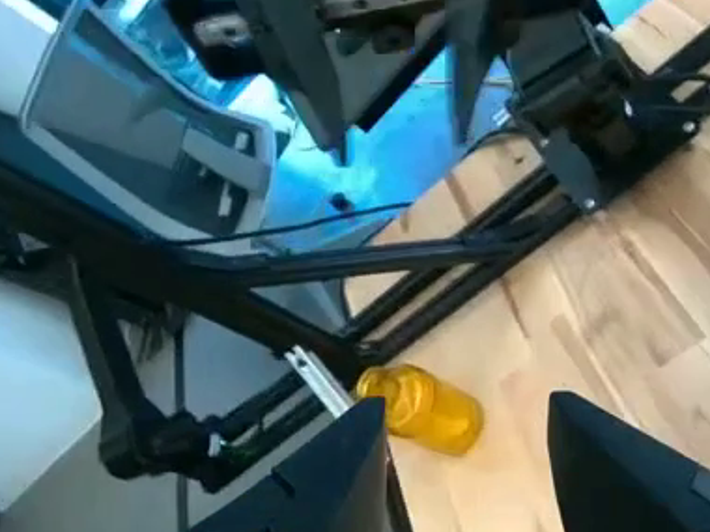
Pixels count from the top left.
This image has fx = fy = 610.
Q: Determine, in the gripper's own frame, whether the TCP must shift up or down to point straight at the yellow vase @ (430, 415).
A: down
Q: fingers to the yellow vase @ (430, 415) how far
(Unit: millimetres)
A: 423
